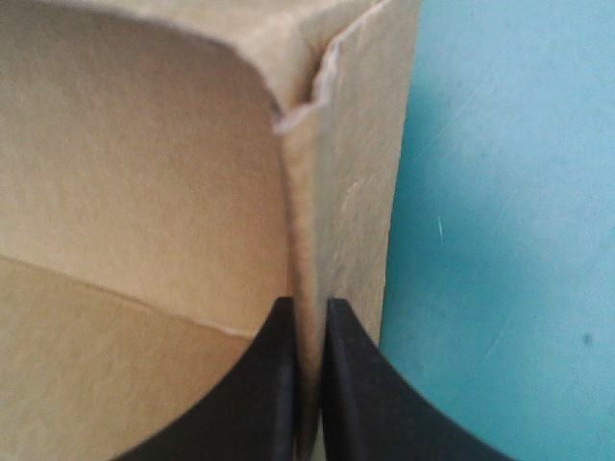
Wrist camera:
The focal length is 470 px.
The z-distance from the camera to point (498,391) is 21 cm.
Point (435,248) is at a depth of 22 cm.
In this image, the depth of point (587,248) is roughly 20 cm.
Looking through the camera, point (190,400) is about 19 cm away.
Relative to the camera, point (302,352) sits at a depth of 10 cm.
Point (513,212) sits 21 cm from the camera.
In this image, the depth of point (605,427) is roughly 20 cm.
